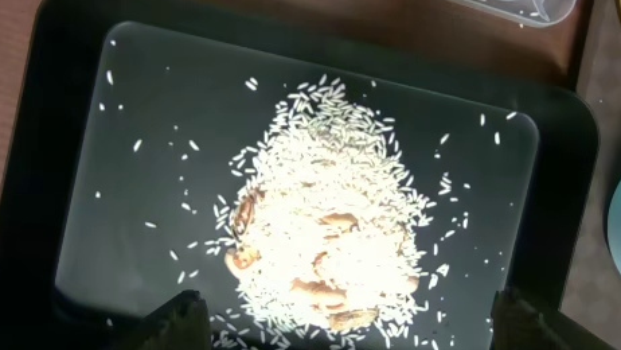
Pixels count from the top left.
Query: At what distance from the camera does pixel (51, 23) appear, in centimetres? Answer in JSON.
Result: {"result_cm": 20.7}
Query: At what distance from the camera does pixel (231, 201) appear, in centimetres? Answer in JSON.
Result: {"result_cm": 24.4}
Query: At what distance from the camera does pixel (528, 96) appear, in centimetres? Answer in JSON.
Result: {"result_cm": 21.2}
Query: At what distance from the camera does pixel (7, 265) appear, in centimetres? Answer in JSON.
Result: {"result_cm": 22.1}
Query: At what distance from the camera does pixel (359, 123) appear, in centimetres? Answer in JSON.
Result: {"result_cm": 23.9}
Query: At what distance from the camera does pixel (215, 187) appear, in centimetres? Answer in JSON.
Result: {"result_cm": 24.4}
